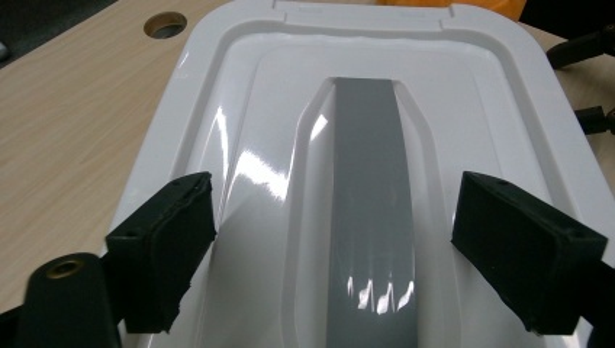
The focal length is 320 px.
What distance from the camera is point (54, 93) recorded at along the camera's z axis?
309 millimetres

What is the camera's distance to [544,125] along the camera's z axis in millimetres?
131

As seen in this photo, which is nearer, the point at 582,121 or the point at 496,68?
the point at 496,68

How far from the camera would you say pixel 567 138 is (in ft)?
0.422

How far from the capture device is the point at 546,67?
0.489 feet

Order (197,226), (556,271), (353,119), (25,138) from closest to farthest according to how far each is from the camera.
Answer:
(556,271)
(197,226)
(353,119)
(25,138)

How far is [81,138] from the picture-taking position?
0.283 metres

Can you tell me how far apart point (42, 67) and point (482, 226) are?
1.390 ft

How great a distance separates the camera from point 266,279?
88mm

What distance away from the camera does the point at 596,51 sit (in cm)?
29.2

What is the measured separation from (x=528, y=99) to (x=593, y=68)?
0.276m

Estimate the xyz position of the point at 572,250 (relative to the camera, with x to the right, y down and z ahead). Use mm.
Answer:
(50, 15, 59)

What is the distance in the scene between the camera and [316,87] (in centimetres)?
14.4

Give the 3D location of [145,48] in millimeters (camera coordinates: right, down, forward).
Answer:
(-175, -136, 341)

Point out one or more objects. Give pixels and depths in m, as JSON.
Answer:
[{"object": "grey handle strip", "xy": [373, 210], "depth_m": 0.102}]

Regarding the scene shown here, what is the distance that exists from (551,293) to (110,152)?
0.310m

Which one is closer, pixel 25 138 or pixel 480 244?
pixel 480 244

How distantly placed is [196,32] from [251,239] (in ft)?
0.374
